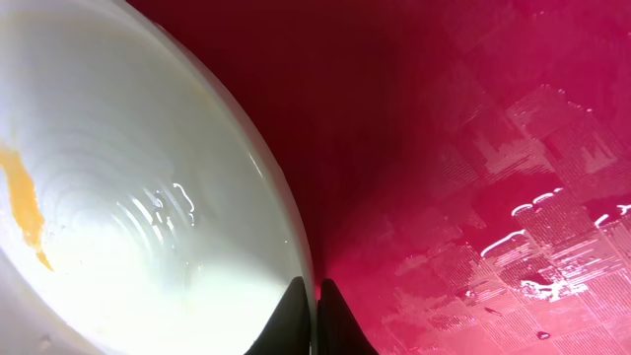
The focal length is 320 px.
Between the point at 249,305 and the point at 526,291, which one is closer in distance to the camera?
the point at 526,291

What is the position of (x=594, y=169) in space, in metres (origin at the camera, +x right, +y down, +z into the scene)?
(0.063, -0.002, 0.071)

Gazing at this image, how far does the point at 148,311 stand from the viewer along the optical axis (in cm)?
12.2

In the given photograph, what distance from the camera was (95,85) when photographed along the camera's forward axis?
9.2 centimetres

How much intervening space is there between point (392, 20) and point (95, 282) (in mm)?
141

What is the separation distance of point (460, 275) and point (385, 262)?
21 mm

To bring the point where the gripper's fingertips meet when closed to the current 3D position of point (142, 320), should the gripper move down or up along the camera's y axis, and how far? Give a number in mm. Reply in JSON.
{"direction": "down", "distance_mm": 22}

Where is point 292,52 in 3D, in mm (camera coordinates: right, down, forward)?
(-5, -31, 81)

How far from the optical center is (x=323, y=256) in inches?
3.83

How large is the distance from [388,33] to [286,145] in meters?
0.038

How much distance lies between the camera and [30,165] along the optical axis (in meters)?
0.113

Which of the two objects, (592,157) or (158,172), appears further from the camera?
(158,172)

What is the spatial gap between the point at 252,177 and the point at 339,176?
24mm

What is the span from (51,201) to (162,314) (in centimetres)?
5.8

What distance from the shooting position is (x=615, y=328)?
81mm

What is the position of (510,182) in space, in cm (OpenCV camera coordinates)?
(4.8, 0.2, 7.7)

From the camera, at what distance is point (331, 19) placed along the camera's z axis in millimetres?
76

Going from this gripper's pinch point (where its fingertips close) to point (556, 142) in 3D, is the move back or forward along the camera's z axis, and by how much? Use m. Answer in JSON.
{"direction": "back", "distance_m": 0.024}

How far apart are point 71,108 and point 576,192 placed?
0.140 metres

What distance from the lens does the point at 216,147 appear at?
0.292 ft

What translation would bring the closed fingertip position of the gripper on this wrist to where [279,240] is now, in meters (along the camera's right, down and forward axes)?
(-0.009, -0.016, -0.001)

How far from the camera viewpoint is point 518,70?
0.068m

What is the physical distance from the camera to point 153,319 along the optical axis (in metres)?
0.123

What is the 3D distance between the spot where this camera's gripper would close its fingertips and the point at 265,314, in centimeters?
2.1
